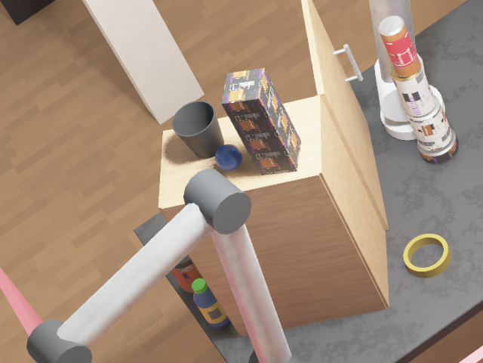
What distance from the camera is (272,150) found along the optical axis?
2.982 m

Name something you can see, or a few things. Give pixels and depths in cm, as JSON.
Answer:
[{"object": "ball", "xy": [228, 157], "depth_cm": 304.3}]

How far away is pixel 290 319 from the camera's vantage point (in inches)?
132.18

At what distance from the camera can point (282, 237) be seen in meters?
3.144

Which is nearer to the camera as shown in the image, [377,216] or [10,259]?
[377,216]

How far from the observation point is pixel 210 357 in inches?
176.25

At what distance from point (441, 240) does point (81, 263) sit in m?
1.752

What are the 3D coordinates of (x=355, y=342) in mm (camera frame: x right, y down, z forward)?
(230, 325, 3299)

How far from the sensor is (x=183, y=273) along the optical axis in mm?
3464

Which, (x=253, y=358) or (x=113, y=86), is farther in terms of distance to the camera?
(x=113, y=86)

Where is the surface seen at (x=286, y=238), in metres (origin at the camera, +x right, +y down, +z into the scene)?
(0.086, 0.110, 3.148)

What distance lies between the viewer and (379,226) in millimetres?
3404

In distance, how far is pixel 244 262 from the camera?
115.77 inches

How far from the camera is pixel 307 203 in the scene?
10.048 feet

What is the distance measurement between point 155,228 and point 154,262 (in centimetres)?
82.5

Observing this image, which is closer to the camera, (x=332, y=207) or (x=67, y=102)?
(x=332, y=207)

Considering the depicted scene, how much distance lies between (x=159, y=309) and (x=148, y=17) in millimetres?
868

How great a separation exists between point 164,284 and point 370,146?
50.43 inches
